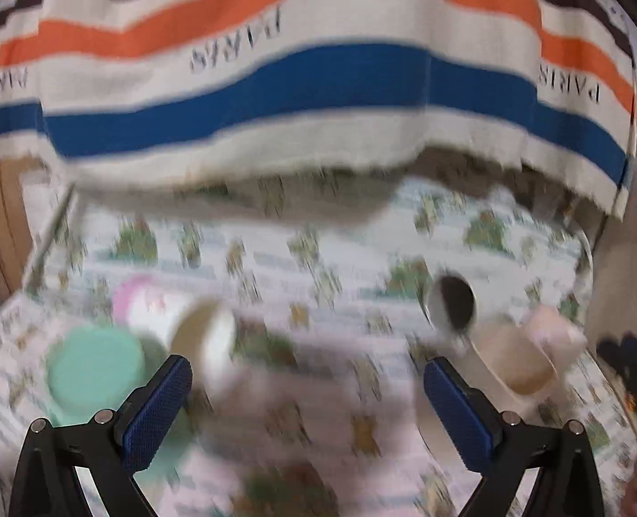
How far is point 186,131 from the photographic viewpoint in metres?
0.23

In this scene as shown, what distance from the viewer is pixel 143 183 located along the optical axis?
0.24 meters

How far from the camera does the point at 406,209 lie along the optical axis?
33.4cm

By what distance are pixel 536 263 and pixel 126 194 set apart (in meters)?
0.64

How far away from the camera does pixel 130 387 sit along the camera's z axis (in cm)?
10.5

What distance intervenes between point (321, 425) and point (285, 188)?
10.14 inches

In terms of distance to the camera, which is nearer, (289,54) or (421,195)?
(289,54)

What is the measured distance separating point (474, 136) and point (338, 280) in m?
0.25

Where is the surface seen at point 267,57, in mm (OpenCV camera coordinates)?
(-41, -176, 191)

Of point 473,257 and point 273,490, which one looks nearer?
point 273,490

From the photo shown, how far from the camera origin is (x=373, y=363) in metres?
0.26

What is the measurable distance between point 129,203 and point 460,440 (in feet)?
1.38

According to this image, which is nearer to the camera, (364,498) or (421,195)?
(364,498)

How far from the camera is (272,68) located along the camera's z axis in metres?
0.19

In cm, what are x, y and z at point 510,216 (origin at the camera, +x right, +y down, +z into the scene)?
(28.5, -6.6, 33.4)

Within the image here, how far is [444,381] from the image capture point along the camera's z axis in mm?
88

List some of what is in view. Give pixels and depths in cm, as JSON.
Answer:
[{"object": "striped cloth", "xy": [307, 90], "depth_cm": 18.7}, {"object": "mint-green cup", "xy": [94, 368], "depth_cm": 10.6}, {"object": "pink-and-white cup", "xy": [182, 318], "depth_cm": 17.5}]

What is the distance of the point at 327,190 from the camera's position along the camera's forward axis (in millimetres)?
325
